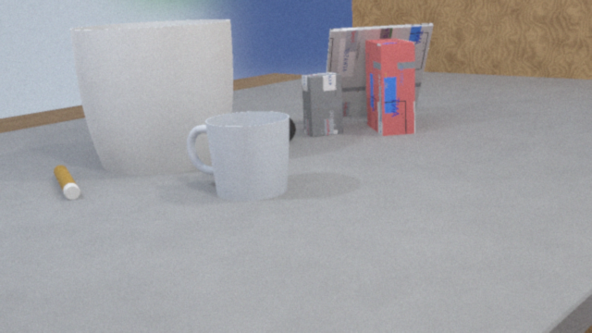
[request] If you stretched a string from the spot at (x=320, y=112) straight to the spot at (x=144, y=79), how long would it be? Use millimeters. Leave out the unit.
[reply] 318
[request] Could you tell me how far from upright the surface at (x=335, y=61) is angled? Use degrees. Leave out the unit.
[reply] 32
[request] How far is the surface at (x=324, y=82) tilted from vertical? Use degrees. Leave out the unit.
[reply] 0
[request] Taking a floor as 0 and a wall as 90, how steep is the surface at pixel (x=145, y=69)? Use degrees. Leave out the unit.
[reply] 89
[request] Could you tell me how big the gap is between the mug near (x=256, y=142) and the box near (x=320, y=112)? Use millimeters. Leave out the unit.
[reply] 246
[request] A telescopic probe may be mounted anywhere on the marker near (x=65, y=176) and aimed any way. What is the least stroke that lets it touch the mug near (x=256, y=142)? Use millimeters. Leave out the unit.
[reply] 130
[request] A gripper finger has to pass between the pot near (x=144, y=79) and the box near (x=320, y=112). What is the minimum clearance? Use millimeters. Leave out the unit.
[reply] 132
